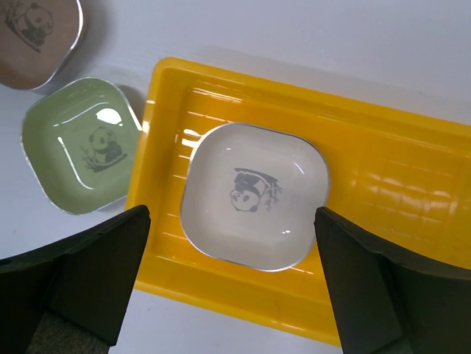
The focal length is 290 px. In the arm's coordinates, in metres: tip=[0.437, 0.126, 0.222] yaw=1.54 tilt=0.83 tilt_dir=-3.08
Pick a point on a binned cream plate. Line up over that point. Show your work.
Binned cream plate: at (254, 192)
Where the gripper would land: (253, 184)
Error right in the image ≈ 0.001 m
Error up in the image ≈ -0.008 m
Image right, in the arm's axes = (cos(yaw), sin(yaw)) = (cos(1.54), sin(1.54)) = (0.031, 1.000)
Image up, in the arm's axes = (-sin(yaw), cos(yaw)) = (-1.000, 0.031)
Move = error right × image right + error up × image up = 0.001 × (0.031, 1.000) + (-0.008) × (-1.000, 0.031) = (0.008, 0.001) m
Goal = tip + move = (0.437, 0.126) + (0.008, 0.001) = (0.445, 0.127) m
Length of the move = √(0.008² + 0.001²) = 0.008 m
Lined up before the move (within 0.02 m)? 0.008 < 0.02, so yes
